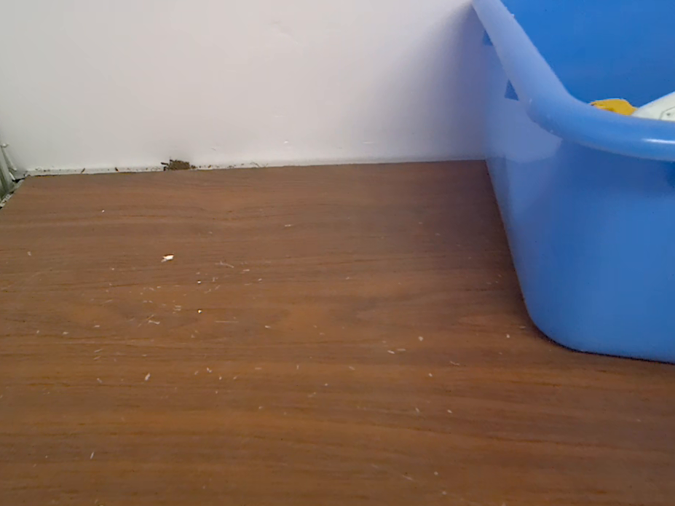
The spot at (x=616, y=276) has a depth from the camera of 24.8 centimetres.
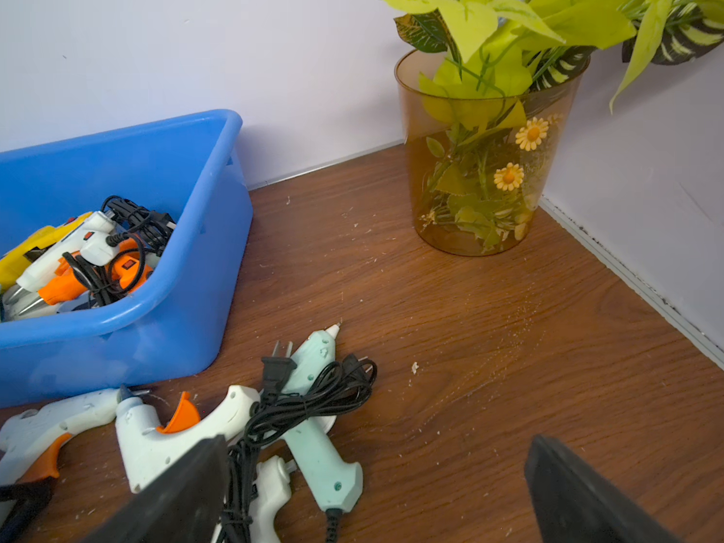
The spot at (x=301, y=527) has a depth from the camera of 23.1 centimetres.
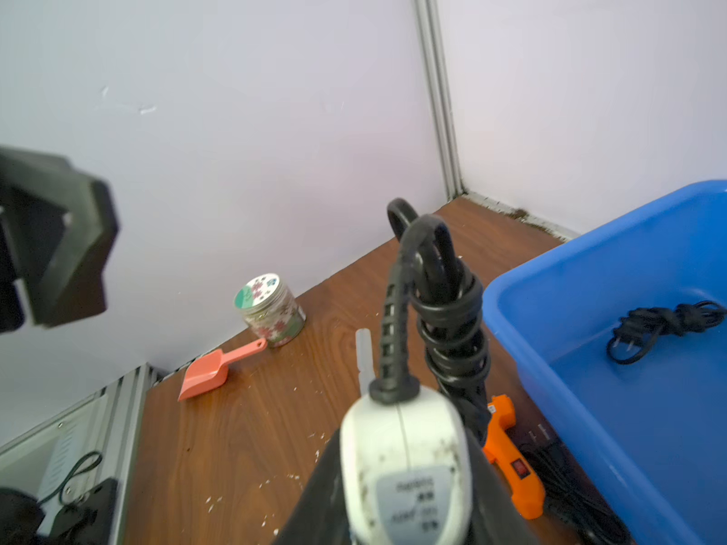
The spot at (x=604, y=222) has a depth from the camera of 41.8 centimetres.
